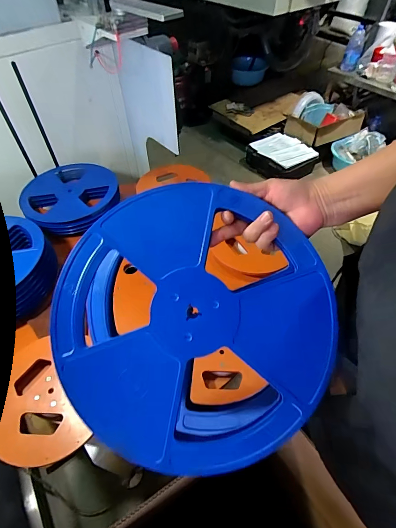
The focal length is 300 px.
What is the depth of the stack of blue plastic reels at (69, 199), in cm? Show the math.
Endpoints: (18, 199), (120, 199)
Physical size ~ 35.7 cm
Size in the image = 120 - 18 = 102 px
Distance = focal length * physical size / size in the image = 300 * 35.7 / 102 = 105.0 cm
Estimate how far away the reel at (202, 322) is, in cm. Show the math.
Endpoints: (194, 182), (194, 476)
Physical size ~ 34.1 cm
Size in the image = 476 - 182 = 294 px
Distance = focal length * physical size / size in the image = 300 * 34.1 / 294 = 34.8 cm
